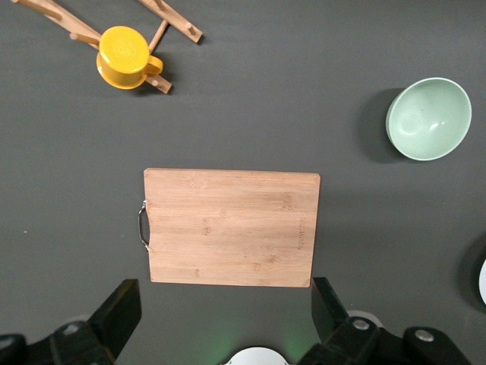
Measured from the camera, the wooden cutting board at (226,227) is 58.1 cm away.
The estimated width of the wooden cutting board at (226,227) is 32.5 cm.
